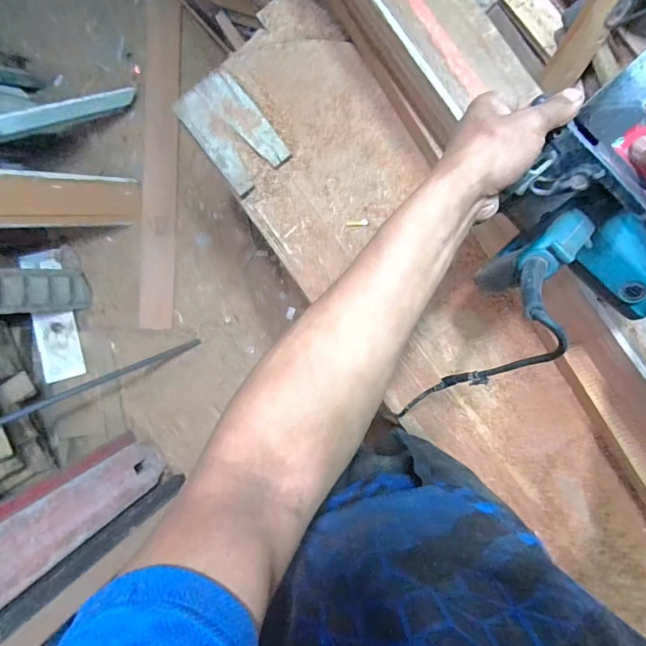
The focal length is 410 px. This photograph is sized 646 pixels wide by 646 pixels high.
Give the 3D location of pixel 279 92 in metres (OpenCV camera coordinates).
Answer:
(-0.074, -0.394, 0.709)

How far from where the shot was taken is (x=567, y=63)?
1.794 ft

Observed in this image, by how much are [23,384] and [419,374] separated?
1.184 meters

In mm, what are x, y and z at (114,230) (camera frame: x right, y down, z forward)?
(-687, -304, 1360)

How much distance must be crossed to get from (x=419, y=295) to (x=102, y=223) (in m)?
1.272

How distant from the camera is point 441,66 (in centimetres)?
53.8

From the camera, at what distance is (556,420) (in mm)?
665

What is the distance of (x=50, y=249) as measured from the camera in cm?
145.2

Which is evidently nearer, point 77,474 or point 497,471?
point 497,471

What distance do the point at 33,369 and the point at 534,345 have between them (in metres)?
1.465

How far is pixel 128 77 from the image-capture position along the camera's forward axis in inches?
52.19

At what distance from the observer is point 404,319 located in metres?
0.289

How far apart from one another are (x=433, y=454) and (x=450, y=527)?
0.225m

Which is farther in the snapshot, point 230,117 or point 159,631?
point 230,117

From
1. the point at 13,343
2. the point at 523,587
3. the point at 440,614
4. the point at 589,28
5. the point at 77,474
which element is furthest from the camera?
the point at 13,343

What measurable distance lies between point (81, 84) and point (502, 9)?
1.318 m

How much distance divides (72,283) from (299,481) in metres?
1.369

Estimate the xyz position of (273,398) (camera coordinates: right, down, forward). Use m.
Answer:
(-0.031, 0.047, 0.260)

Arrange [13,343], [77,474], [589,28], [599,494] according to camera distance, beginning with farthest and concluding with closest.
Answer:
1. [13,343]
2. [77,474]
3. [599,494]
4. [589,28]

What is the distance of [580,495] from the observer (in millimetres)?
662

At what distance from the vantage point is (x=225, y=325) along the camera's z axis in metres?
1.354

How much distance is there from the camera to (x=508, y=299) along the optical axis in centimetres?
67.7

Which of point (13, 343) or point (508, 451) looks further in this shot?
point (13, 343)
